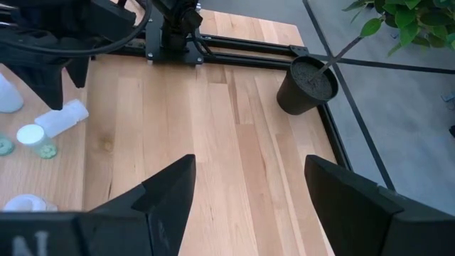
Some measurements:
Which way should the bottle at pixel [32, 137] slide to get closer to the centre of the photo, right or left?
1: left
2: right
2: right
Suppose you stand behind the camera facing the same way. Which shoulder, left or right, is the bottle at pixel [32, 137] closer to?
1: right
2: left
2: left
